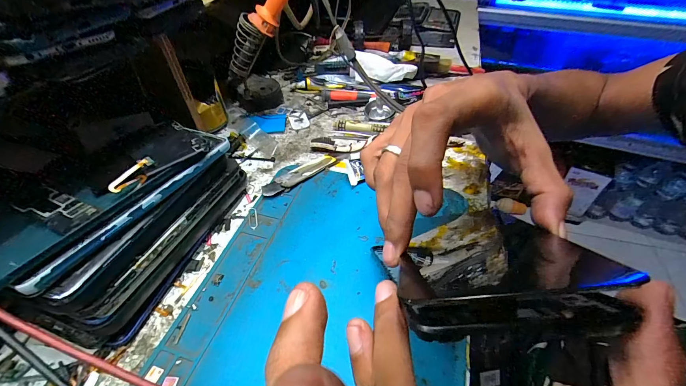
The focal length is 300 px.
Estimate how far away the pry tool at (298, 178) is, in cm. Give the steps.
Edge pixels: (261, 193), (336, 158)
Physical span across the view: about 9.0 cm
Apparent span = sqrt((336 - 261)^2 + (193 - 158)^2) = 83 px
Distance from the camera = focal length * physical span / apparent span = 300 * 9.0 / 83 = 32.5 cm
